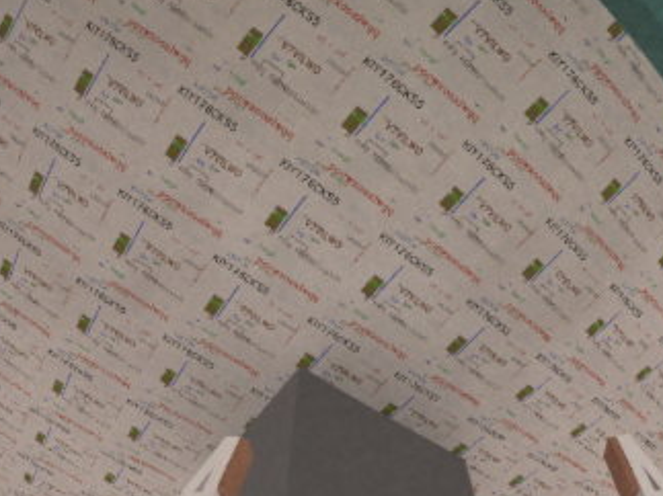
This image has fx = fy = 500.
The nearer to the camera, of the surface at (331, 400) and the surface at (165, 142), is the surface at (165, 142).
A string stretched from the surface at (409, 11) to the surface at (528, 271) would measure 27.4 in.
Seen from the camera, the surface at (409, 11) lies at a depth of 38.9 in.
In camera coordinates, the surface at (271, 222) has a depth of 46.6 in.
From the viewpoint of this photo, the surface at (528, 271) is 47.5 in away.
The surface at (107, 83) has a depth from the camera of 41.9 in.
